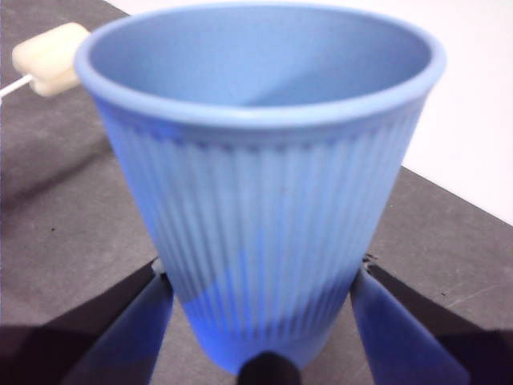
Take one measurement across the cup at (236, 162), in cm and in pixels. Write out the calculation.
Real size ≈ 6.2 cm
Opposite edges: (95, 103), (378, 223)
Apparent size = √((378 - 95)² + (223 - 103)²) = 307 px
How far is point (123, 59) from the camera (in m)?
0.086
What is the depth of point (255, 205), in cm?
6.2
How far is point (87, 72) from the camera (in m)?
0.061
